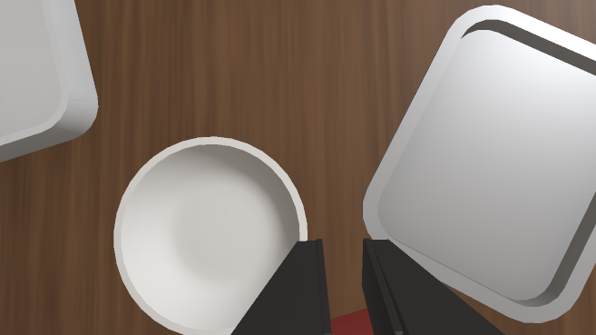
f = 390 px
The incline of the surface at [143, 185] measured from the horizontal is 60°.
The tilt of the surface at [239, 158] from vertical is 35°.
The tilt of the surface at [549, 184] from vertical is 90°.
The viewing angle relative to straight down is 9°.
